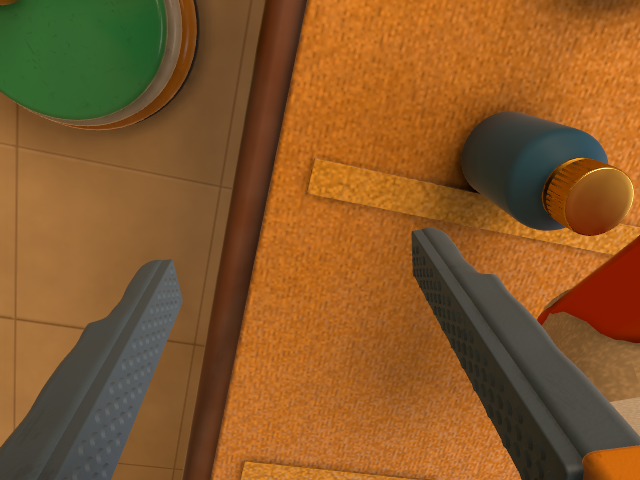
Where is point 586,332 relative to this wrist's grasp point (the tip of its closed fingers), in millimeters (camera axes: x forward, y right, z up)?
(94, 152, -41)

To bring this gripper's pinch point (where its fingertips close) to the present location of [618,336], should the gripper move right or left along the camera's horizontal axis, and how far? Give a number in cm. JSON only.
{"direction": "right", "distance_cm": 15.9}

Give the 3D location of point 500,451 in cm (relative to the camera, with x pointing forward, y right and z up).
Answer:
(52.7, 19.6, -23.0)

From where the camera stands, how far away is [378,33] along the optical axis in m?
0.357

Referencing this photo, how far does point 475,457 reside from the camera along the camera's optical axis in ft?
1.730

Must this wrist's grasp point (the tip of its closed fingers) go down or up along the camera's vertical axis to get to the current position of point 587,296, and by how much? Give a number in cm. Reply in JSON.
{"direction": "down", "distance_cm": 2.2}

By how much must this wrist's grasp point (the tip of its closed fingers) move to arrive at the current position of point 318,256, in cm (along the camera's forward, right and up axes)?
(25.3, 0.7, -0.5)

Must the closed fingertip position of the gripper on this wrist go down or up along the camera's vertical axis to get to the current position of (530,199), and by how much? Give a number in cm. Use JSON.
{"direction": "up", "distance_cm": 3.5}

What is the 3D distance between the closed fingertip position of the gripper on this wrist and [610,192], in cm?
20.9

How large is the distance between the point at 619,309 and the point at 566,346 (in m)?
0.036

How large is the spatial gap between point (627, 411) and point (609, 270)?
2.81 inches

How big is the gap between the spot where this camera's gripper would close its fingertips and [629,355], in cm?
17.9

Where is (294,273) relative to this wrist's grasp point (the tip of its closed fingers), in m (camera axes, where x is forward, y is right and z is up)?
(0.257, -0.014, -0.020)

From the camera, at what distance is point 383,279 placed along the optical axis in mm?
435

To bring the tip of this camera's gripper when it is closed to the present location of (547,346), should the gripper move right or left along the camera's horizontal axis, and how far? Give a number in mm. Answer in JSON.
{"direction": "right", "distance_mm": 55}

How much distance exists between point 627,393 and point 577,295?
0.063 m

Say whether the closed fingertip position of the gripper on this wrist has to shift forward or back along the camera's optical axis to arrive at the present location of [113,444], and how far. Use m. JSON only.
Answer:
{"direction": "back", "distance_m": 0.066}

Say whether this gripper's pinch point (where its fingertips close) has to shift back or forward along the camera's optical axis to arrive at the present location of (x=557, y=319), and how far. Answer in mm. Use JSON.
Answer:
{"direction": "forward", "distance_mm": 121}

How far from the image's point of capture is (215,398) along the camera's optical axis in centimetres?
47.8

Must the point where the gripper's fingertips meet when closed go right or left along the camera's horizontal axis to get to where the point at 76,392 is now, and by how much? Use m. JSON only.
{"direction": "left", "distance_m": 0.042}
